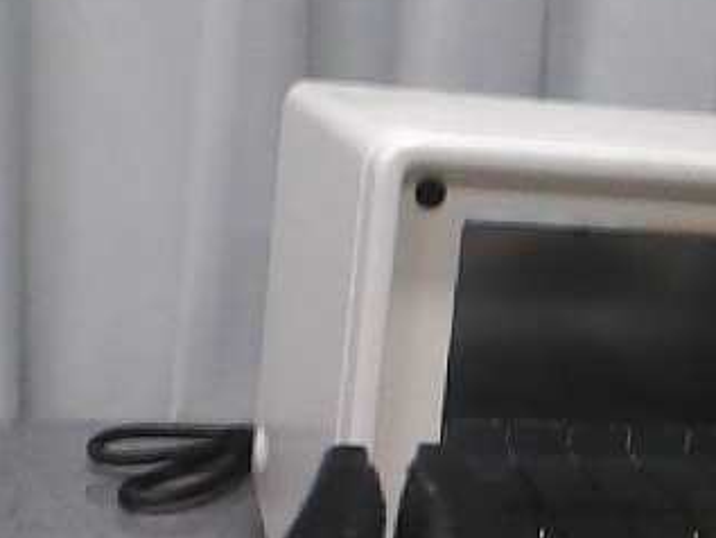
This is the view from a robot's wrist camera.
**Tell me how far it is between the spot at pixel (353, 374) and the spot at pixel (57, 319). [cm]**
Straight line: 38.4 cm.

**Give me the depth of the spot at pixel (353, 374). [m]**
Roughly 0.282 m from the viewpoint.

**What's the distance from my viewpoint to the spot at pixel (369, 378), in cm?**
Looks like 28.2 cm.

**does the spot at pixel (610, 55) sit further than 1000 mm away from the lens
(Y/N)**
N.

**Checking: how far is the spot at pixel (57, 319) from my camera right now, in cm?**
62.8 cm, roughly.

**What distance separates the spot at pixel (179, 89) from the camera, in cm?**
Depth: 60.7 cm.

